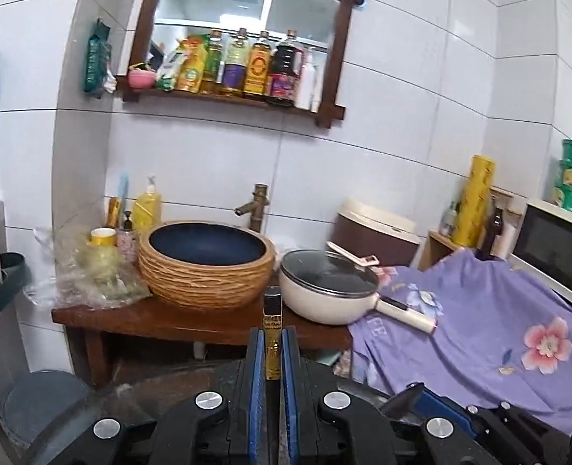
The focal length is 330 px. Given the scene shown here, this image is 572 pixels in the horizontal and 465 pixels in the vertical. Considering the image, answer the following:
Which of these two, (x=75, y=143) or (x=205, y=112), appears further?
(x=205, y=112)

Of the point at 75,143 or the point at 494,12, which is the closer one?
the point at 75,143

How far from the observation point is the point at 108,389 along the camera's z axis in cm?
49.6

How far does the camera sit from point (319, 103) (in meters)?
1.051

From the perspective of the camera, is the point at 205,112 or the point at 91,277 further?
the point at 205,112

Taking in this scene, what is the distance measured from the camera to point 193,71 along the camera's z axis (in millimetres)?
908

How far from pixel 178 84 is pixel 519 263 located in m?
1.256

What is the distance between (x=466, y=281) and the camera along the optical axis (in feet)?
3.351

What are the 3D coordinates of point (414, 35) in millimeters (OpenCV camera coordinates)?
(508, -775, 1065)

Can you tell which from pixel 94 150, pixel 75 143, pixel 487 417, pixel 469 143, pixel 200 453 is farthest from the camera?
pixel 469 143

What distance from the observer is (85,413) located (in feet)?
1.391

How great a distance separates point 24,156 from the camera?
0.597m

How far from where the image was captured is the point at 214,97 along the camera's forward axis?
3.075ft

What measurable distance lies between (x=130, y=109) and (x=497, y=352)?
54.30 inches

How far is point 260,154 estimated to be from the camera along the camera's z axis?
1116mm

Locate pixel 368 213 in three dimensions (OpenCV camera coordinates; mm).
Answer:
(264, -61, 1033)

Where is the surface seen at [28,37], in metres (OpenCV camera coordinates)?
(-0.604, -0.481, 0.505)

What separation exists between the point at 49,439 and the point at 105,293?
446 millimetres

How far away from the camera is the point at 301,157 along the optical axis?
1.146m

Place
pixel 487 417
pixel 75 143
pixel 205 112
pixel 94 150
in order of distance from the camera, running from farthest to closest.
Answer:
pixel 205 112 → pixel 94 150 → pixel 75 143 → pixel 487 417

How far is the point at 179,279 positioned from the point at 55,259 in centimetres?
33.9

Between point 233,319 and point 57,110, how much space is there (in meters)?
0.681

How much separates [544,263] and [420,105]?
74.2 centimetres
